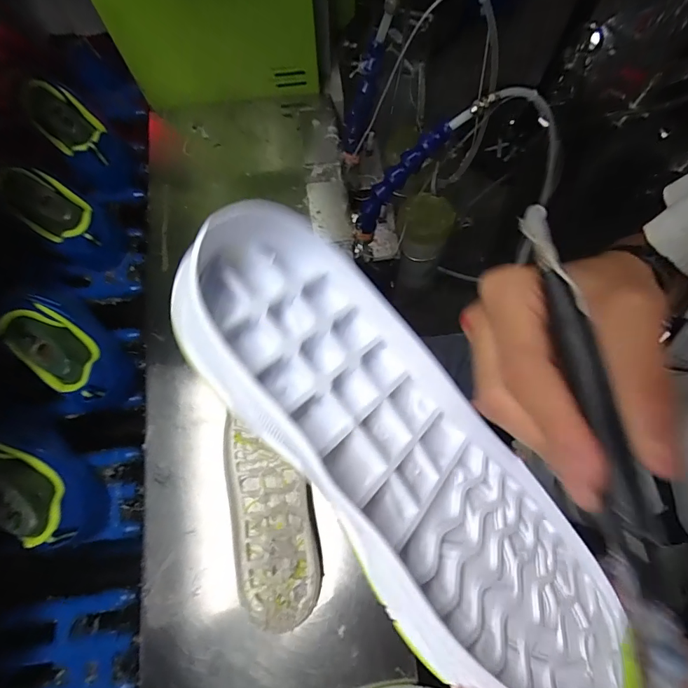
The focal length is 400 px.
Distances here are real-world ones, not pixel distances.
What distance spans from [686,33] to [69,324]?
1.144m

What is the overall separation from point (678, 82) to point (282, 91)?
645mm

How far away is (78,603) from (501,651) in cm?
44.5

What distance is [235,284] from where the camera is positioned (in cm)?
16.0

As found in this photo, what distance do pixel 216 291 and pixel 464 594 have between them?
0.496 ft

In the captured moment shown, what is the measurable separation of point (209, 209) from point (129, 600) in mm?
442

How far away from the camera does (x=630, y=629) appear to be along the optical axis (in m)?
0.179

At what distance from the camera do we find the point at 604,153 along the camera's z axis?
78.8 cm

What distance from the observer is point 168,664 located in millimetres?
360

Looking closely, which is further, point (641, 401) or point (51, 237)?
point (51, 237)

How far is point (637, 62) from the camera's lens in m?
0.768

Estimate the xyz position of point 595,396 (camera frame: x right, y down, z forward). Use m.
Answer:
(0.091, 0.019, 0.145)

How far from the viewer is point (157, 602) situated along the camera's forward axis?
14.70 inches

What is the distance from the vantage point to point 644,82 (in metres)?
0.648

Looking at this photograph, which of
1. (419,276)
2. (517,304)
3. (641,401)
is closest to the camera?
(641,401)

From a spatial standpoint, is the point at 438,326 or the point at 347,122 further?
the point at 438,326

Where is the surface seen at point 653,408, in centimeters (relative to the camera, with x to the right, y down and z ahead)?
(10.7, 2.2, 13.9)

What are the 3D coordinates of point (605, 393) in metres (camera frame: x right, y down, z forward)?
(0.094, 0.018, 0.145)

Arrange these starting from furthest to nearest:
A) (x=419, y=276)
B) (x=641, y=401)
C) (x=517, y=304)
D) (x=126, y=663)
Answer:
(x=419, y=276)
(x=126, y=663)
(x=517, y=304)
(x=641, y=401)

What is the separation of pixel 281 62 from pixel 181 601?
23.81 inches

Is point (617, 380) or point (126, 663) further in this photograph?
point (126, 663)

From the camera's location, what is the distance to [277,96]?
544mm

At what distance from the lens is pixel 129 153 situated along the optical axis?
0.559 metres
